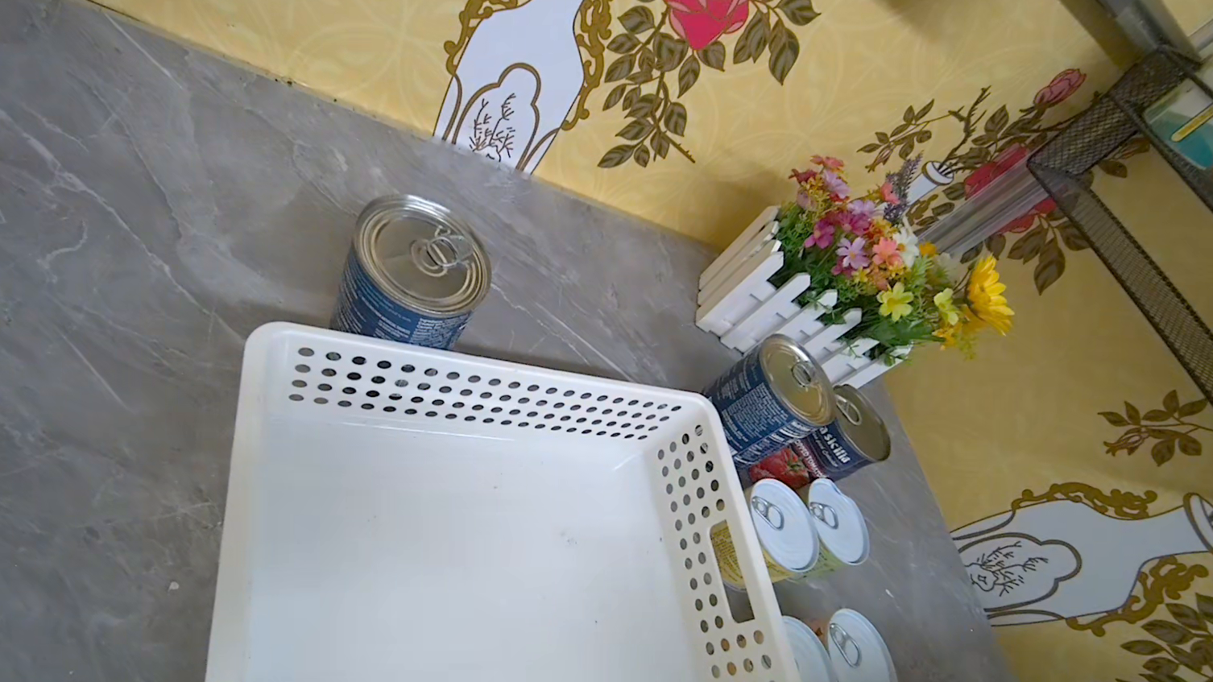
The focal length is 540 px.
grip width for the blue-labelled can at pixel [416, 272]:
8.5 centimetres.
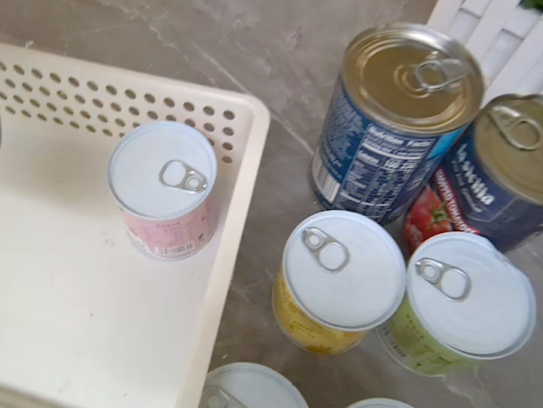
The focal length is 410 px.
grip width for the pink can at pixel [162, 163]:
6.9 centimetres.
